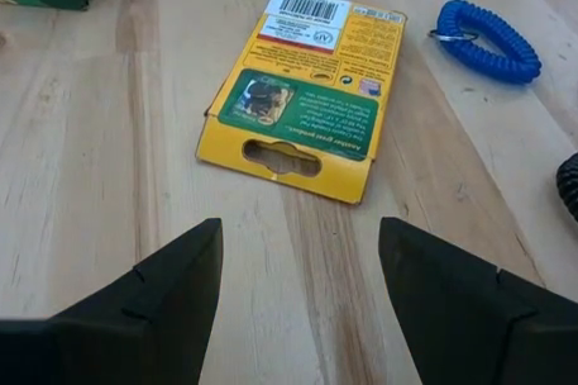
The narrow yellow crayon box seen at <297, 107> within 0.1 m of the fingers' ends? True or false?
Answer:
true
